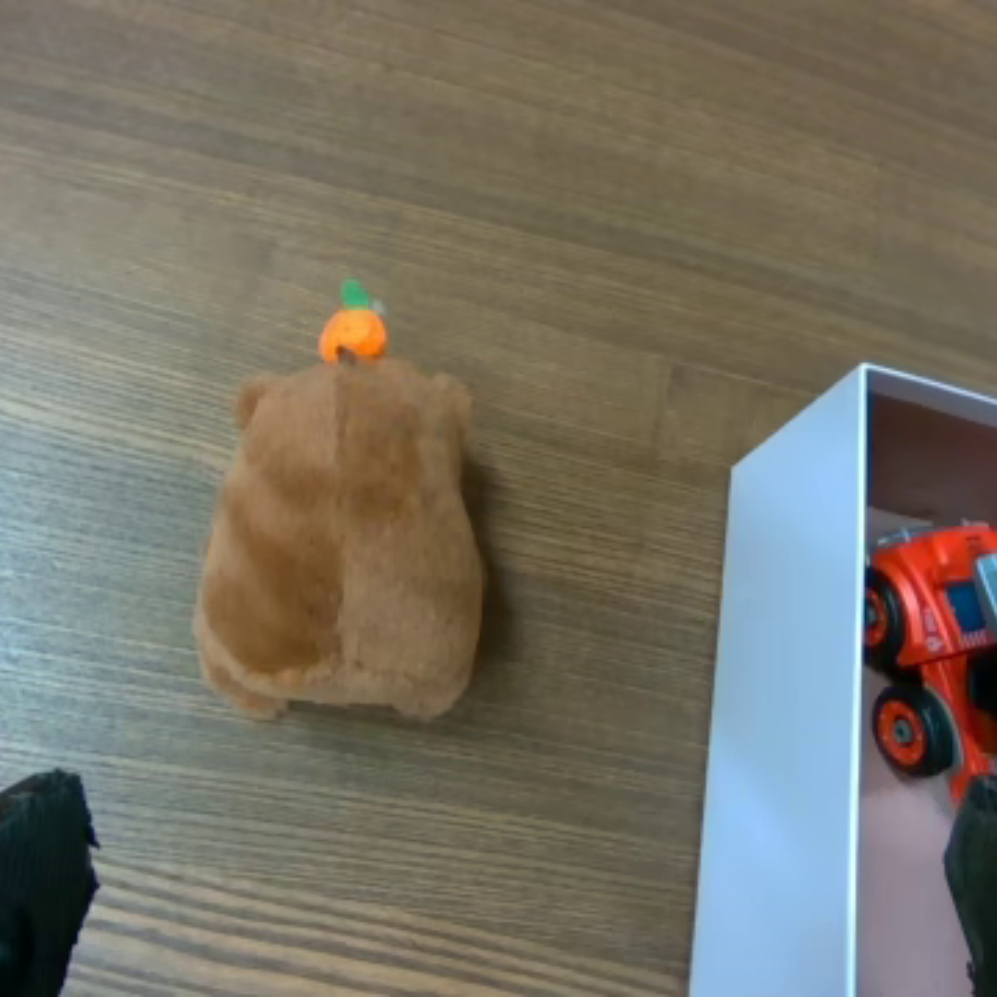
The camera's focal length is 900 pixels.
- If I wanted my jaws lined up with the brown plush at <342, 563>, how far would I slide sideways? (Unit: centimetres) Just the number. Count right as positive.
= -4.5
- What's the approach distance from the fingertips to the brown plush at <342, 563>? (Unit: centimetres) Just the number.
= 12.3
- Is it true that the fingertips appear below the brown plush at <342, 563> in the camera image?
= yes
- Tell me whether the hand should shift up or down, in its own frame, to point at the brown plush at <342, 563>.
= down
